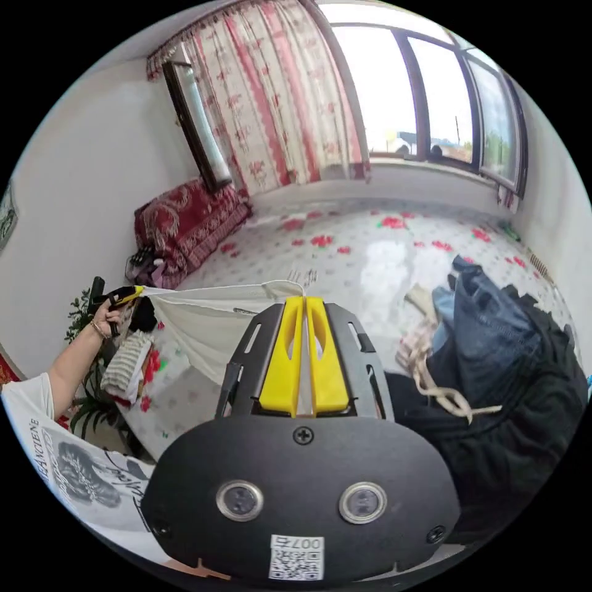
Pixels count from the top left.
Of the spot at pixel x=422, y=325 and the spot at pixel x=192, y=212, nearest the camera position is the spot at pixel x=422, y=325.
Of the spot at pixel x=187, y=264 and the spot at pixel x=433, y=279, nearest the camera position is the spot at pixel x=433, y=279.
Of the spot at pixel x=362, y=370 and the spot at pixel x=174, y=204, nearest the camera position is the spot at pixel x=362, y=370.
The image puts the spot at pixel x=240, y=180 at a depth of 150.4 centimetres.
The distance of the spot at pixel x=422, y=325 from the spot at pixel x=362, y=370 is about 68.6 centimetres.
